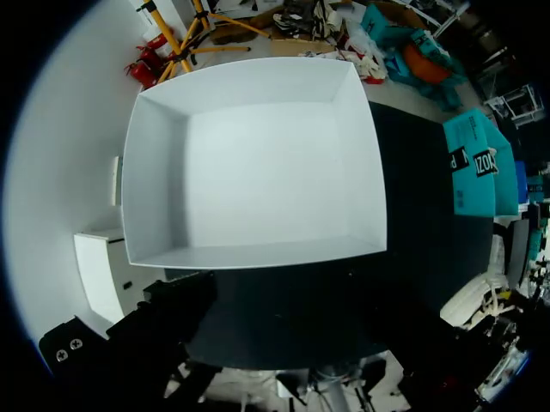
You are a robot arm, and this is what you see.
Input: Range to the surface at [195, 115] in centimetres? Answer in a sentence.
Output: The depth is 33.8 centimetres.
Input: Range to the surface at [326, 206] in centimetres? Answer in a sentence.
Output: The depth is 34.5 centimetres.
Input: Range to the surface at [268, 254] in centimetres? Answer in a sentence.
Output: The depth is 26.3 centimetres.
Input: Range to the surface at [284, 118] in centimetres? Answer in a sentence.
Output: The depth is 34.0 centimetres.
